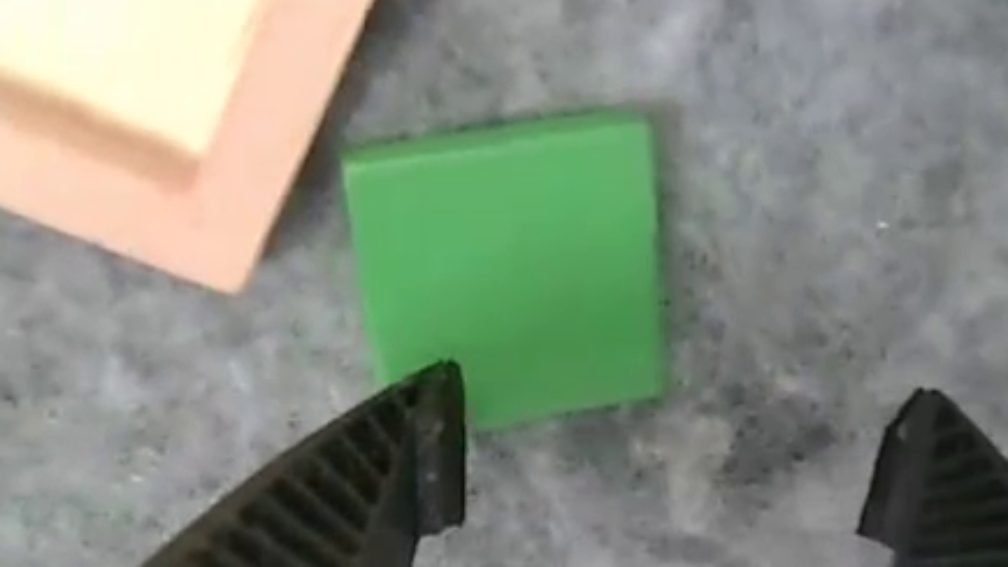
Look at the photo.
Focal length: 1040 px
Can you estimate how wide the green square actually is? approx. 36mm
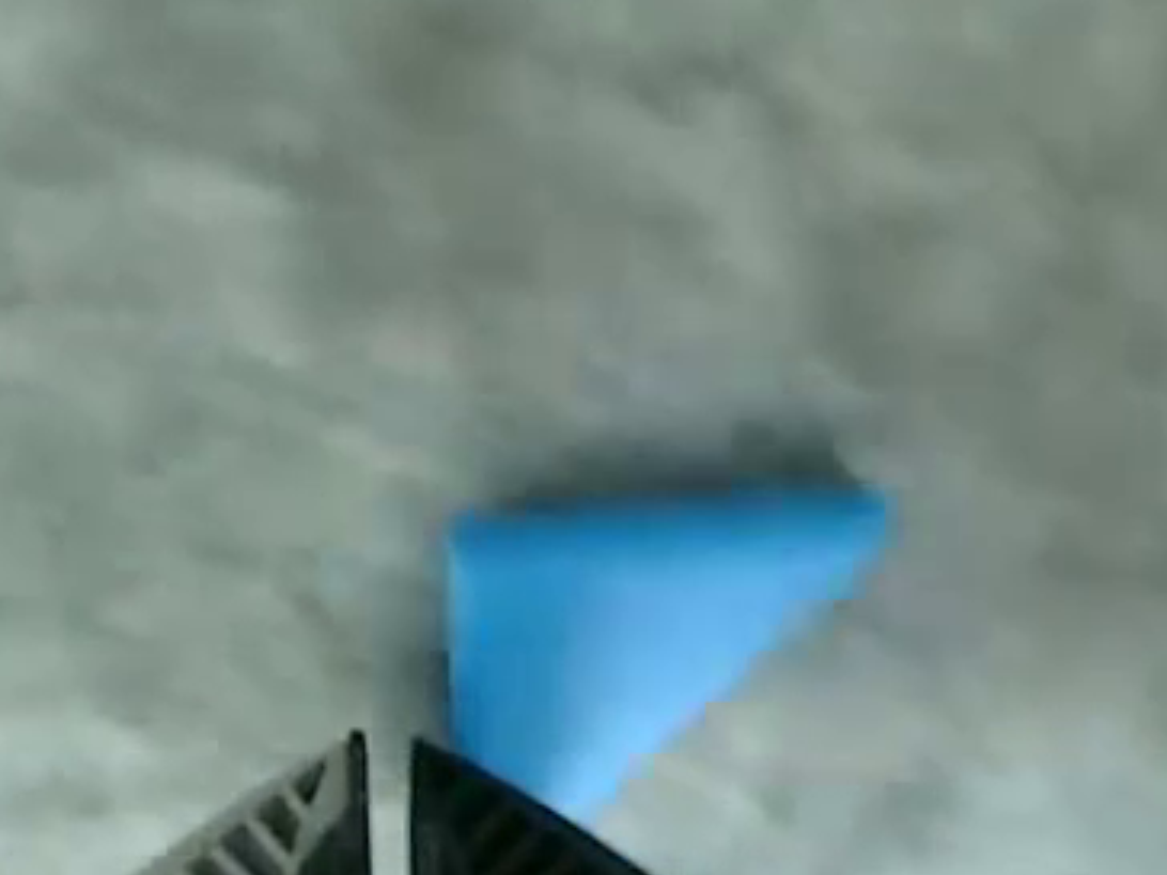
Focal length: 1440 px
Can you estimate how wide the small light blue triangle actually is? approx. 24mm
